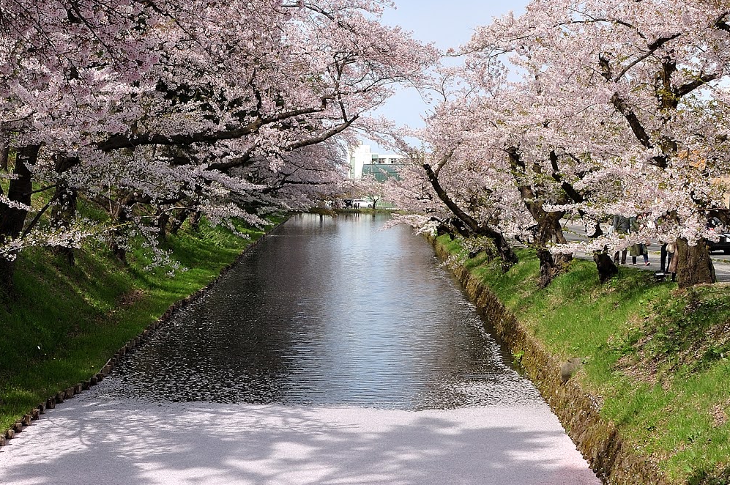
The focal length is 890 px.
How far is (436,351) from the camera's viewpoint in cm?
1817

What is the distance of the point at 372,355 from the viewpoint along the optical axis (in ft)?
56.8

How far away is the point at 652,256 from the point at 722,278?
11713 mm

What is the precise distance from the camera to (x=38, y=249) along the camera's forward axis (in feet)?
62.8

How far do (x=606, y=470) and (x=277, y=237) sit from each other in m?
46.5

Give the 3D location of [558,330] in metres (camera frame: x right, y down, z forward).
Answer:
(3.51, 1.62, 16.48)

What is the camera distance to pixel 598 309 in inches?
639

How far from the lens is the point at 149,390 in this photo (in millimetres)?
13679

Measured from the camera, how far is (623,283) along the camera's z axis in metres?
17.0

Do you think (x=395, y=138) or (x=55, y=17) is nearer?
(x=55, y=17)

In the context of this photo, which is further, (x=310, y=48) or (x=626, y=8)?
(x=310, y=48)

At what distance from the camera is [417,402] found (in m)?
13.7

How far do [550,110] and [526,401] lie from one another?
16.1ft

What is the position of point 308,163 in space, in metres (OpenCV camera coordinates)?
(-3.20, -4.38, 49.35)

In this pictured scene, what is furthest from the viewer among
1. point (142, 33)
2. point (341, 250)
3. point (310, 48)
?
point (341, 250)

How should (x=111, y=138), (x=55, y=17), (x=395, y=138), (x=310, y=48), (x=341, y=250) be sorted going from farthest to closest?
(x=341, y=250)
(x=395, y=138)
(x=310, y=48)
(x=111, y=138)
(x=55, y=17)

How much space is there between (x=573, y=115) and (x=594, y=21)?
1.82 m

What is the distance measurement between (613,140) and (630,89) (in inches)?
50.8

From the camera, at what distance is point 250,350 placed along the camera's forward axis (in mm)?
17459

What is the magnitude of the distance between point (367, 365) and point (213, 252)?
845 inches

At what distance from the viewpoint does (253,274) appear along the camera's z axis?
32080mm

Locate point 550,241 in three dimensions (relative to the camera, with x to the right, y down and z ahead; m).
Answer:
(4.30, -0.01, 21.15)

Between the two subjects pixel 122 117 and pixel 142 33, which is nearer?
pixel 142 33
